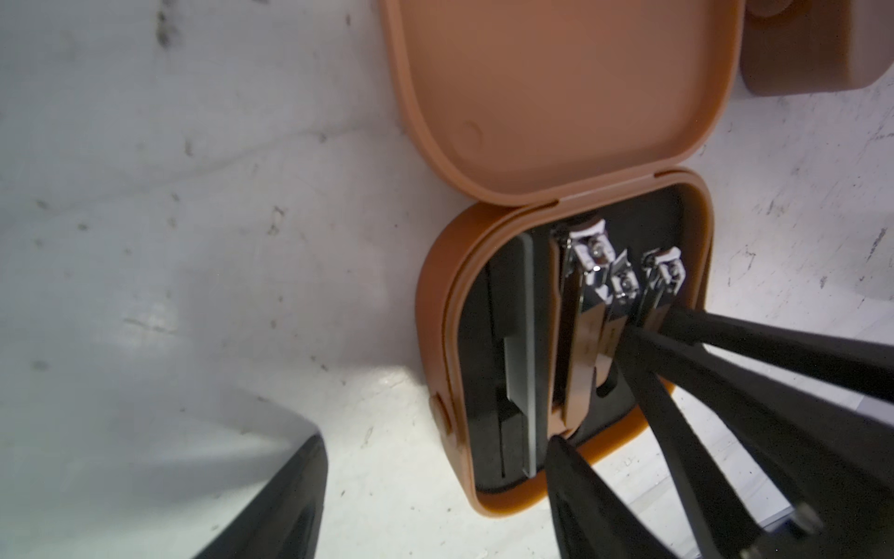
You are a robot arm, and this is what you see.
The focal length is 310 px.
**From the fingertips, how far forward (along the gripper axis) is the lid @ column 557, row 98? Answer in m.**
0.027 meters forward.

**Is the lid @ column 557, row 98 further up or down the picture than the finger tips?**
The lid @ column 557, row 98 is further up in the picture.

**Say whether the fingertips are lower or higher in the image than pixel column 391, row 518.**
In the image, the fingertips appear higher than pixel column 391, row 518.

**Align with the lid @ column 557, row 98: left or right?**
Going by the photo, right.

